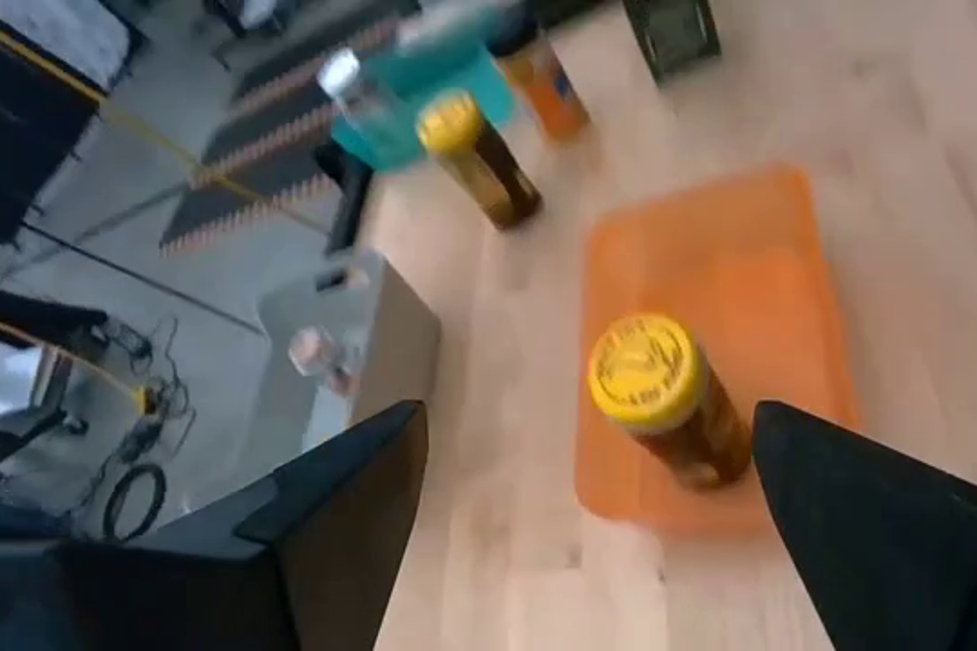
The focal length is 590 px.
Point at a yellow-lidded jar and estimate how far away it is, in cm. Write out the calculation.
Position in the image: (655, 387)
Edges: (637, 439), (708, 367)
Size in pixels = √((708 - 637)² + (439 - 367)²) = 101 px
Actual size ≈ 4.1 cm
Depth = focal length · actual size / size in pixels = 590 · 4.1 / 101 = 24.0 cm
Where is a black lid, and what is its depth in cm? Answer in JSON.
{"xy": [516, 33], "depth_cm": 43.9}
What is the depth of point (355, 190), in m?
0.62
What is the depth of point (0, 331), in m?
2.52
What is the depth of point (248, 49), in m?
3.87
